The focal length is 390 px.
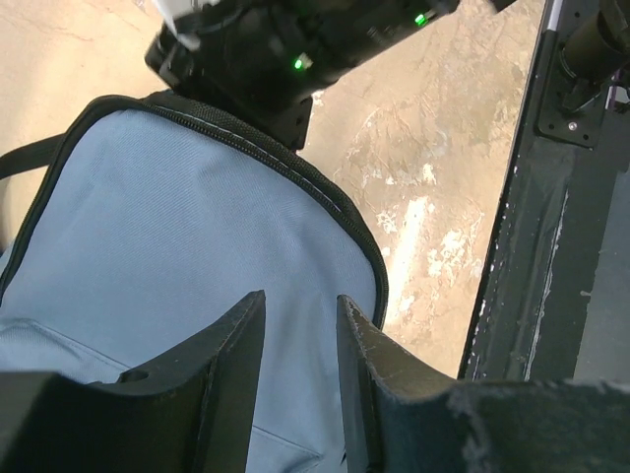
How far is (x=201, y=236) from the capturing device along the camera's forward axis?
20.5 centimetres

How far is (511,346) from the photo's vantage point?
402mm

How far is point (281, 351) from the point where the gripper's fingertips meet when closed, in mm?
95

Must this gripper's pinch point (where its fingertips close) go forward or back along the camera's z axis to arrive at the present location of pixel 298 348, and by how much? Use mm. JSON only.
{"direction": "forward", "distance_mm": 84}

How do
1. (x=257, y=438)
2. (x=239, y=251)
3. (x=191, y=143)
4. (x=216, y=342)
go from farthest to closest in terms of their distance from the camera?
(x=257, y=438) > (x=239, y=251) > (x=191, y=143) > (x=216, y=342)

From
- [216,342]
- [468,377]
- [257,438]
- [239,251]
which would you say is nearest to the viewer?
[216,342]

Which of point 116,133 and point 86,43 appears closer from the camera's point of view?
point 116,133

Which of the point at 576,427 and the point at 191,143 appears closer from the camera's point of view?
the point at 576,427

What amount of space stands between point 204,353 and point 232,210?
0.119 metres

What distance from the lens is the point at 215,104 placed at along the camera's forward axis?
0.206 m

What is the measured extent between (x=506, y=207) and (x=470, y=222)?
0.044m

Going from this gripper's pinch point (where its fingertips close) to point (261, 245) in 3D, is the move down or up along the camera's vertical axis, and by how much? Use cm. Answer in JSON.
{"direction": "up", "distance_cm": 2.1}

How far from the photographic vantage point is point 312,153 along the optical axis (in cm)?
42.0

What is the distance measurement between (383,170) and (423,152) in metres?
0.051

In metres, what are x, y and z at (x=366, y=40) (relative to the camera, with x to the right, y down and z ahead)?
(0.021, -0.092, 0.177)

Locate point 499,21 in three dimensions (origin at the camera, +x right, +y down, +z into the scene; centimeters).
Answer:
(21.1, -25.8, 44.9)

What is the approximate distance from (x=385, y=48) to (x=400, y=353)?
15.4 centimetres

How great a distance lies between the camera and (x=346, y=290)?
21.6cm

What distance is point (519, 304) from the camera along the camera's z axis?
0.408 m

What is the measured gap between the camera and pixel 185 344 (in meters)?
0.094

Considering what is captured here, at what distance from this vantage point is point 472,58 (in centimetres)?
44.2

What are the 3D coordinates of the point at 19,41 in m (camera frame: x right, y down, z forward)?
(-0.330, -0.216, 0.416)

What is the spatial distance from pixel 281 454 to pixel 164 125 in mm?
204

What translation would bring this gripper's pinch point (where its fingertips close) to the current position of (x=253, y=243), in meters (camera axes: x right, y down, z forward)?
(-0.028, -0.022, 0.057)

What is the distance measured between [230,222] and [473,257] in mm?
305

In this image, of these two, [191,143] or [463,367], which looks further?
[463,367]

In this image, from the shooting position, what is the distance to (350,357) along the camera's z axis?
87 millimetres
